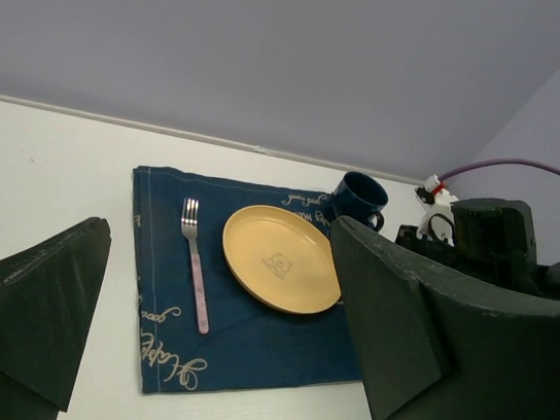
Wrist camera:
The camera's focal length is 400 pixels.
<question>What's the approach distance from the fingertips to the blue cloth at pixel x=256, y=345 in centimeters? Leave out the unit.</question>
<answer>7.0</answer>
<question>The blue cloth at pixel x=256, y=345 - right of the hand or not? Reply YES or NO.</question>
<answer>YES</answer>
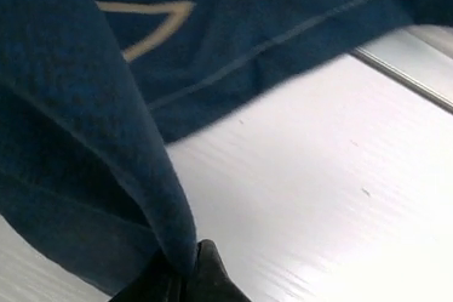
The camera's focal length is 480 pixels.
<question>The blue cloth at pixel x=55, y=34 - right of the hand or not? Reply YES or NO.</question>
<answer>NO</answer>
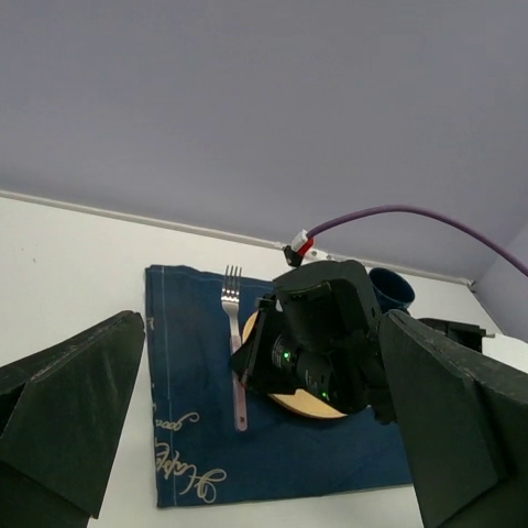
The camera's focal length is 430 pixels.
<question>The blue cloth at pixel x=290, y=455 - right of the hand or not? Reply YES or NO.</question>
<answer>YES</answer>
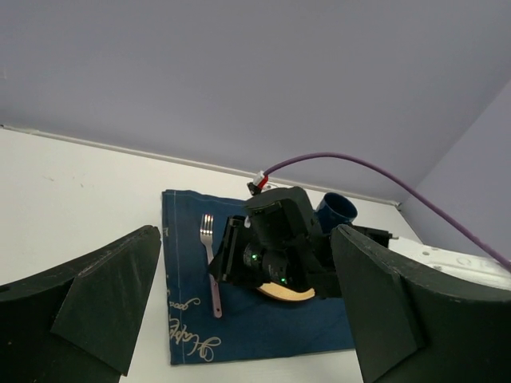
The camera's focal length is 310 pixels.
<question>The yellow plate at pixel x=274, y=290 - right of the hand or not? Reply YES or NO.</question>
<answer>YES</answer>
